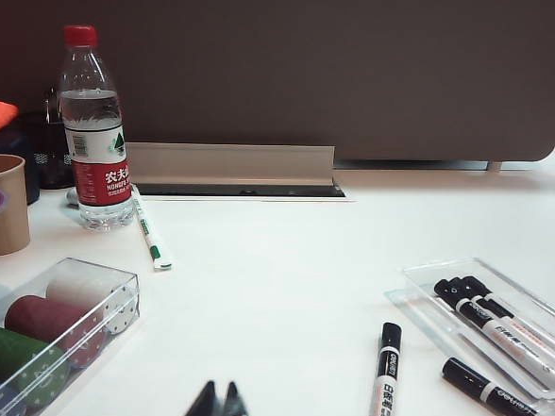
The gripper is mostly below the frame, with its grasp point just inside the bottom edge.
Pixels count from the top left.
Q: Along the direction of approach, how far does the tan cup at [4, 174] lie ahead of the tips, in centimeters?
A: ~35.2 cm.
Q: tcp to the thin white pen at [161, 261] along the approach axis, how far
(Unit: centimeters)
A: ~31.9 cm.
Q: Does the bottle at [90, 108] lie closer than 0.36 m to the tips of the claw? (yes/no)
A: No.
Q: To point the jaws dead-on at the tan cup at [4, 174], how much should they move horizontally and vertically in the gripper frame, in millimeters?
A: Left by 261 mm, then down by 90 mm.
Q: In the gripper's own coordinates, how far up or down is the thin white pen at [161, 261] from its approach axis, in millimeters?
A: Down by 176 mm.
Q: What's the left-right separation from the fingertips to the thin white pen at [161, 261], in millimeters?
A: Left by 100 mm.
